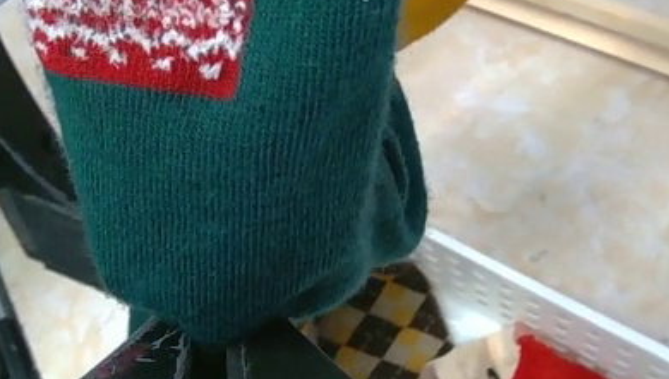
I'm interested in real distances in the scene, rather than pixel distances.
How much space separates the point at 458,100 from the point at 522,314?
17.2 cm

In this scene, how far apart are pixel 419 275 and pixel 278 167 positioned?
372 millimetres

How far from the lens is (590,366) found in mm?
395

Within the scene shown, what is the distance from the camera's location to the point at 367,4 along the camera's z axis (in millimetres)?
79

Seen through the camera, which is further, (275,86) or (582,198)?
(582,198)

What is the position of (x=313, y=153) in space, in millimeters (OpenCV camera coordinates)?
(-3, -4, 89)

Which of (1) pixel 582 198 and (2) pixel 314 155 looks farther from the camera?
(1) pixel 582 198

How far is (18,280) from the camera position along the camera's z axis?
1.762ft

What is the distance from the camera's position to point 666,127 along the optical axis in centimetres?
47.1

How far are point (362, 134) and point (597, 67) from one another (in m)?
0.448

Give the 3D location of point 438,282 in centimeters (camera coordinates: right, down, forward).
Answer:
(5.9, 5.4, 44.5)

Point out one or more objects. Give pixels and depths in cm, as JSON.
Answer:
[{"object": "brown-yellow check sock", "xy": [386, 330], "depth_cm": 44.5}]

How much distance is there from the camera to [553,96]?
499mm

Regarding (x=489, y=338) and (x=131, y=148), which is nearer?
(x=131, y=148)

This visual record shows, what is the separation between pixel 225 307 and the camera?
3.89 inches

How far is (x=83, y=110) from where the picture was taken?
3.42 inches

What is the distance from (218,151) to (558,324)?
0.321m

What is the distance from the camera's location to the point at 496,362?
0.424 metres
